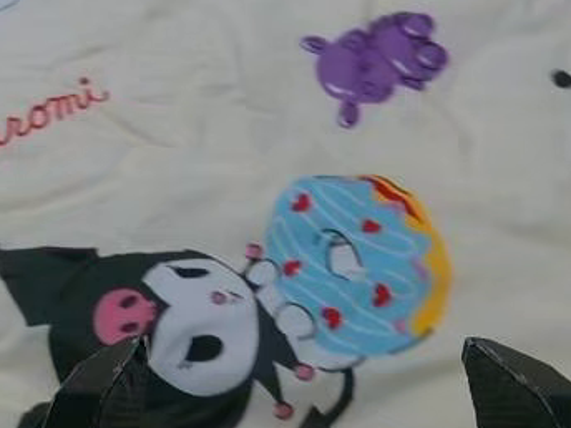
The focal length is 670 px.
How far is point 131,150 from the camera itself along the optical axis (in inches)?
19.55

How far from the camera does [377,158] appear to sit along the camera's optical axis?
487 millimetres

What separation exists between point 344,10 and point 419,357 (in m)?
0.315

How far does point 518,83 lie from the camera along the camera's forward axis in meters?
0.528

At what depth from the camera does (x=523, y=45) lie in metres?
0.551

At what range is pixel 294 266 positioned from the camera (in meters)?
0.429

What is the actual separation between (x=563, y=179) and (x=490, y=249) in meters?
0.080

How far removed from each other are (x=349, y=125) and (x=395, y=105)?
40 mm

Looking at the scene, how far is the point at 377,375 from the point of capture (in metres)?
0.383

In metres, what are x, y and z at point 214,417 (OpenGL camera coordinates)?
(-0.041, -0.117, -0.378)

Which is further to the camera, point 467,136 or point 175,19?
point 175,19

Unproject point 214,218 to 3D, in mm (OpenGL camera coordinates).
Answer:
(-48, -4, -457)

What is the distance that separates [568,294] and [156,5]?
39.7 centimetres

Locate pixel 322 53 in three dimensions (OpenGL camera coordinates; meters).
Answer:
(0.029, 0.125, -0.553)

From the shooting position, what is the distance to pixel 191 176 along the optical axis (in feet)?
1.575

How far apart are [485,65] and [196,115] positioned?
0.225m

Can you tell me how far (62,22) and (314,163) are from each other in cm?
25.9

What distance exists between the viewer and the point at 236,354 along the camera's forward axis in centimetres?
39.4

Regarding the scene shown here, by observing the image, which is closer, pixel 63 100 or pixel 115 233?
pixel 115 233

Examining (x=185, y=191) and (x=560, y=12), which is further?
(x=560, y=12)

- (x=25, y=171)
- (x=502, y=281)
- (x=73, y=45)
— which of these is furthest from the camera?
(x=73, y=45)

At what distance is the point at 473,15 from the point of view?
0.569 metres

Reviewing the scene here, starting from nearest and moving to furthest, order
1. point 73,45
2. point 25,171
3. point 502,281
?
point 502,281
point 25,171
point 73,45
